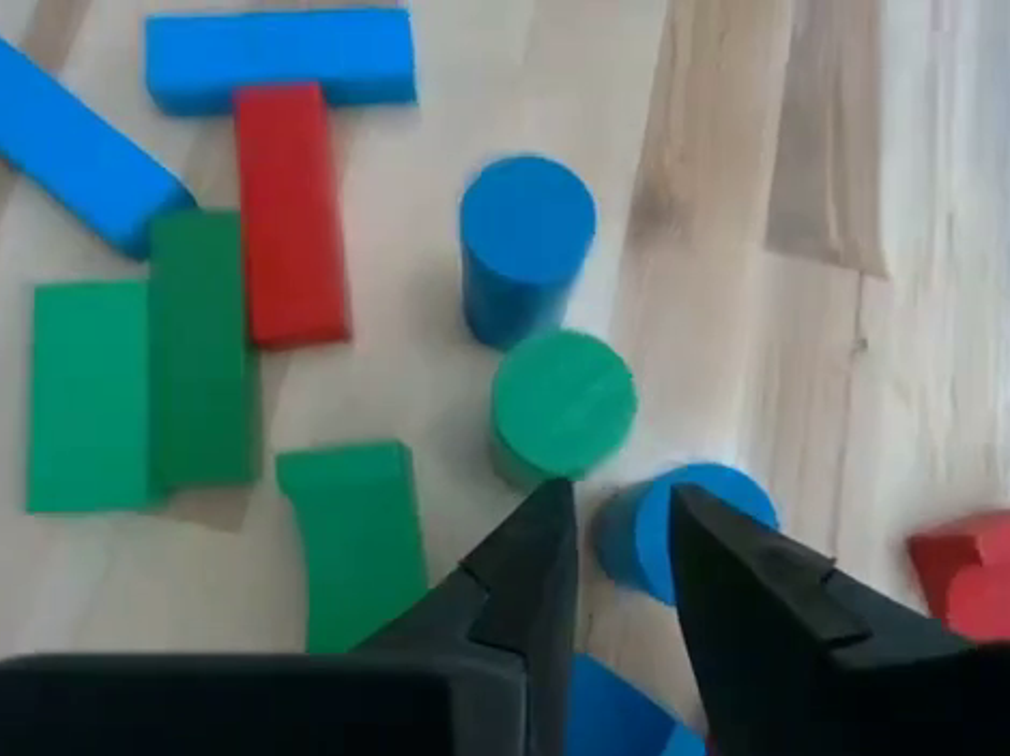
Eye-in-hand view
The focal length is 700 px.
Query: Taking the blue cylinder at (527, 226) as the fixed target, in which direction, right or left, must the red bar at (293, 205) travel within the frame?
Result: right
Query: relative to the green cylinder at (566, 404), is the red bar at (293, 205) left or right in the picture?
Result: left
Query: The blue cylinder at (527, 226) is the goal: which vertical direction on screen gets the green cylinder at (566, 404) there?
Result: up
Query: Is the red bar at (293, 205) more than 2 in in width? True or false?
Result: False
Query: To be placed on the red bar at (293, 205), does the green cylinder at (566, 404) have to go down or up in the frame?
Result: up
